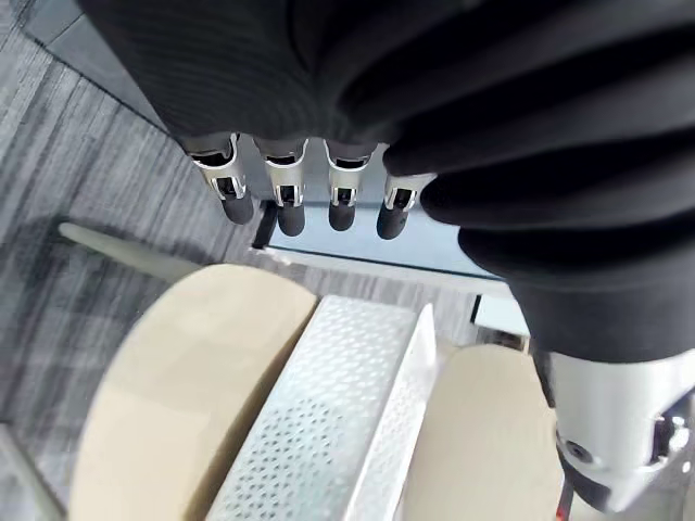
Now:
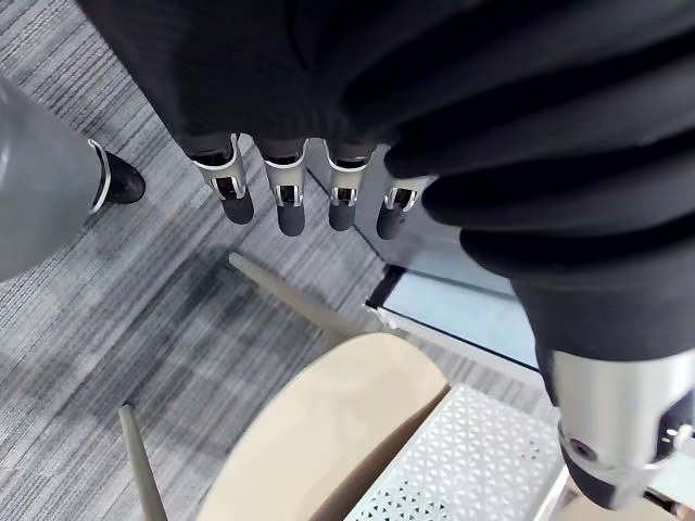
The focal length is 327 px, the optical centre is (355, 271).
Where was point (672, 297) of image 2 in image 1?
on the gripper
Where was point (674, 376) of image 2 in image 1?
on the gripper
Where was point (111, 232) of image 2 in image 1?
out of view
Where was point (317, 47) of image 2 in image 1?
on the gripper
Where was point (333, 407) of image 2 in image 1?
[194, 353]
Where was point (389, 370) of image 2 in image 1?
[253, 300]
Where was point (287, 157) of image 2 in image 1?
on the gripper
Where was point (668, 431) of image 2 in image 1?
on the gripper
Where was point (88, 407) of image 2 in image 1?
out of view
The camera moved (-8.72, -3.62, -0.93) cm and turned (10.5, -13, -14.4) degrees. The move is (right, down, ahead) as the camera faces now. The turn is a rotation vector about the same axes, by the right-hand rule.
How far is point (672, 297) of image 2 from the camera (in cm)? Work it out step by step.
In image 1: it moves with the camera, so can't triangulate
Depth by eye: about 7.7 cm
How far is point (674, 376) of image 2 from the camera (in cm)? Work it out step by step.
In image 1: it moves with the camera, so can't triangulate
Depth by eye: about 10.0 cm
